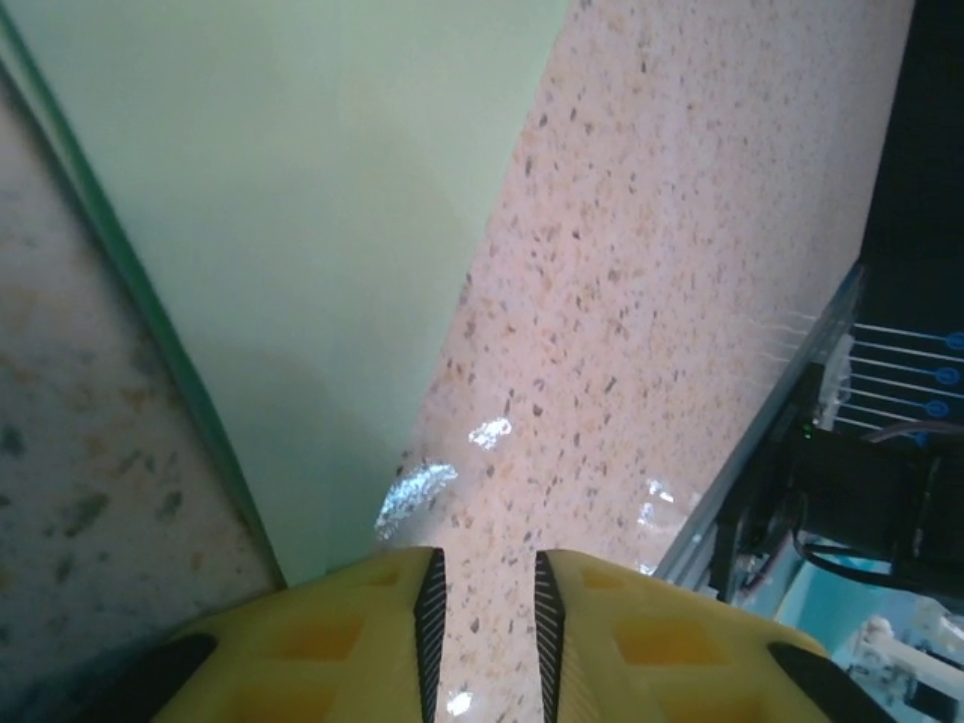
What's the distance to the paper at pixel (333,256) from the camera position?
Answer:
7.2 centimeters.
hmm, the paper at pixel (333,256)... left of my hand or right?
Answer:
Left.
